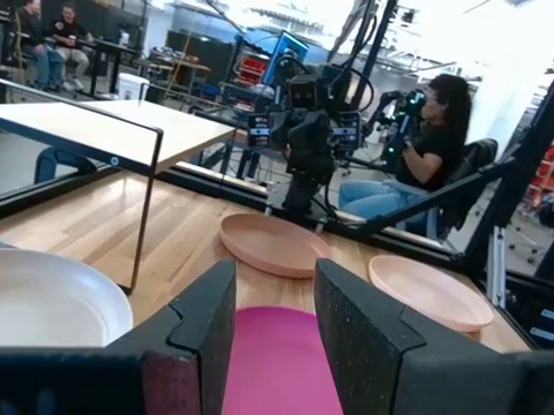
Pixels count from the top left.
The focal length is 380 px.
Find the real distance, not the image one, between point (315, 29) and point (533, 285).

3.39 m

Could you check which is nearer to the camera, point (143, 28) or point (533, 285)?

point (533, 285)

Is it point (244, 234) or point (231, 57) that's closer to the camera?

point (244, 234)

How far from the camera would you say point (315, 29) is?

3.62 m

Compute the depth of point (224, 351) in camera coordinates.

0.08 m

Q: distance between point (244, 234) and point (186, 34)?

3.90 m

